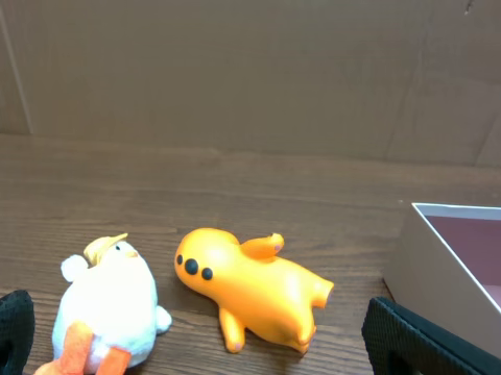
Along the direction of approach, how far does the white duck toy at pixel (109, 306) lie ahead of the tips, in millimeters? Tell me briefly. About 100 mm.
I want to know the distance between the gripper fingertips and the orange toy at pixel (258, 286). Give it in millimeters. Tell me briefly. Something like 179 mm.
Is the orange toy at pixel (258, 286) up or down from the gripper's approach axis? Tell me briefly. It's down in the gripper's frame.
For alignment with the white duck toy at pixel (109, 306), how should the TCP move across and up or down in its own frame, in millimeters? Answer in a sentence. Move the gripper 63 mm to the left and 102 mm down.
